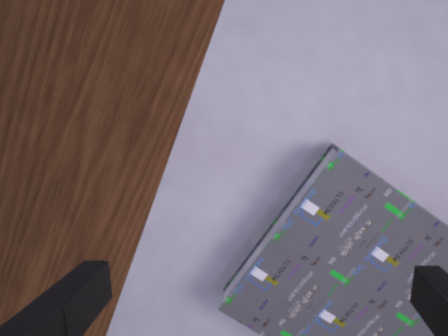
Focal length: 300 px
From the viewpoint of this photo, the spot at <54, 269> is 253 mm away.
The book near <364, 279> appears at a camera distance of 193 mm.
From the lens, the spot at <49, 281> is about 256 mm away.
The distance between the lens and the spot at <338, 185> is 181 mm.
Depth comparison of the spot at <134, 335> and the spot at <326, 196>: the farther is the spot at <134, 335>.
